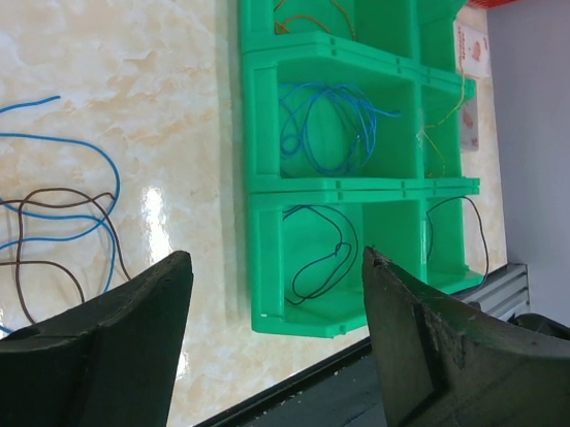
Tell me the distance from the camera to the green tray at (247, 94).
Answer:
Depth: 13.6 in.
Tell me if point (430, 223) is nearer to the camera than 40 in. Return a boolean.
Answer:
True
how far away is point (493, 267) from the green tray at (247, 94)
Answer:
22.6 in
